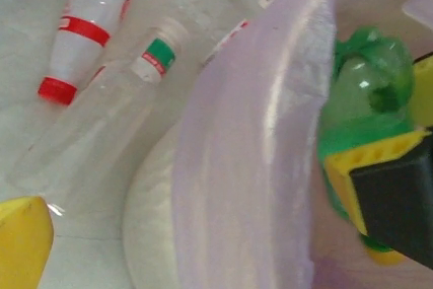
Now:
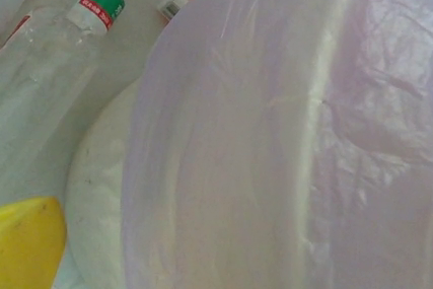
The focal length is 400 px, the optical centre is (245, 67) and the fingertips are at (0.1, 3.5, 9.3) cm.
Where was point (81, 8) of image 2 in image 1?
[142, 61]
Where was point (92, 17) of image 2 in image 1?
[150, 68]
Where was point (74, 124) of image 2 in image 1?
[132, 157]
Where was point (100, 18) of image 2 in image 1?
[157, 69]
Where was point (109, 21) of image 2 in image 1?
[163, 71]
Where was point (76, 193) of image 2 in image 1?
[134, 203]
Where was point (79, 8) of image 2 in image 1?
[141, 61]
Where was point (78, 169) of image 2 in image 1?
[136, 187]
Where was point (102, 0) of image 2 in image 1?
[159, 54]
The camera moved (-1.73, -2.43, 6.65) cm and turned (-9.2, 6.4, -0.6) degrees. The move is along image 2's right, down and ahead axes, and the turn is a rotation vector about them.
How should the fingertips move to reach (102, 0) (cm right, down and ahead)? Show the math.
In image 1: (159, 54)
Lens distortion: small
With the camera's turn undone = (159, 54) rotated by (9.2, -6.4, 0.6) degrees = (109, -14)
Disparity in y = -14 − 0 = -14 px
Pixels from centre = -14 − 67 = -81 px
Depth = (focal length × move down − pixels from centre × move ahead) ÷ disparity = (400 × (-2.43) − (-81) × 6.65) ÷ (-14) = (-972 − (-538.65)) ÷ (-14) = -433.35 ÷ (-14) = 31.0 cm
Right of the camera = (x − centre x) × depth ÷ focal length = (102 − 245) × 31.0 ÷ 400 = -11.1 cm
Down from the camera = (y − centre y) × depth ÷ focal length = (0 − 67) × 31.0 ÷ 400 = -5.2 cm
From the fingertips = (right, down, depth) − fingertips = (-11.1, -5.2, 31.0) − (0.1, 3.5, 9.3) = (-11.2, -8.7, 21.7) cm
Would closing now pinch that exact spot? no
